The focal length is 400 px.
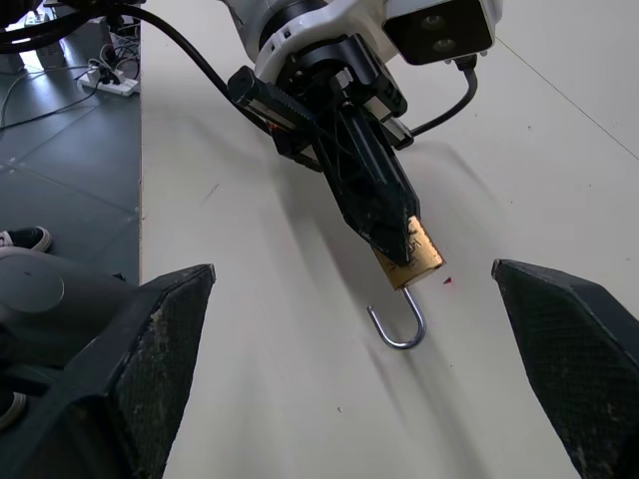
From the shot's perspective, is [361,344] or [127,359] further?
[361,344]

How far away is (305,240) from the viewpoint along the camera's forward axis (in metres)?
0.220

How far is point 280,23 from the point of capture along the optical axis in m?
0.180

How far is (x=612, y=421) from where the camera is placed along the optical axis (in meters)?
0.062

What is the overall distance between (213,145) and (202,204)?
5.8cm

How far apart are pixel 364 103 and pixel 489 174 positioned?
0.482 ft

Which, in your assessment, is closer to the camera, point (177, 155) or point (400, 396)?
point (400, 396)

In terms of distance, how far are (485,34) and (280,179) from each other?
0.458ft

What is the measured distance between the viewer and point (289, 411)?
164 mm

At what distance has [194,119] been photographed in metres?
0.291

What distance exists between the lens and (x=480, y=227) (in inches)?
9.44

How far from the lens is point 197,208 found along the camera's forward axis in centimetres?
23.2

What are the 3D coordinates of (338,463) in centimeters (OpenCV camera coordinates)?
(1.0, 8.9, 15.4)

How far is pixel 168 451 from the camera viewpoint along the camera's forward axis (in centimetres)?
7.4

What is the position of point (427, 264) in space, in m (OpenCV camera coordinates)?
(0.043, 0.010, 0.149)

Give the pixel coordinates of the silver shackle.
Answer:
(398, 330)

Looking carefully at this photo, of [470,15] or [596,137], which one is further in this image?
[596,137]

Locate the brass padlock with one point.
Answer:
(419,261)

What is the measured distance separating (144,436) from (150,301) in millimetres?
23
